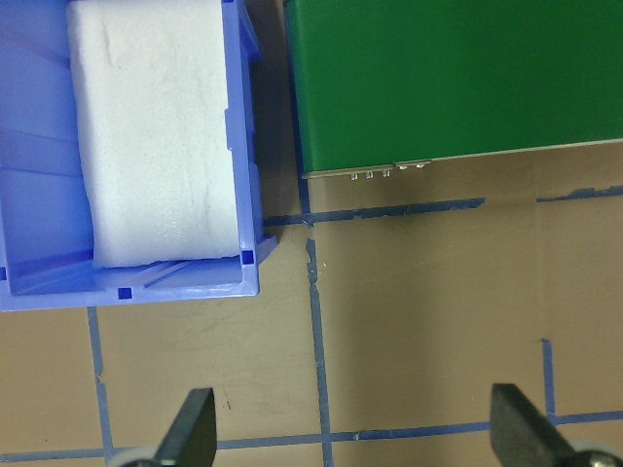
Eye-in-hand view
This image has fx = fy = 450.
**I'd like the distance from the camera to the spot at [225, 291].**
~33.7 cm

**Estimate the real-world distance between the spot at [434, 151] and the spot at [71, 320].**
~41.3 cm

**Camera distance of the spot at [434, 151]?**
~39.4 cm

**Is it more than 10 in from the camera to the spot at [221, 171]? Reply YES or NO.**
YES

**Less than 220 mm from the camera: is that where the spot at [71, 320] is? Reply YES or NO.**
NO

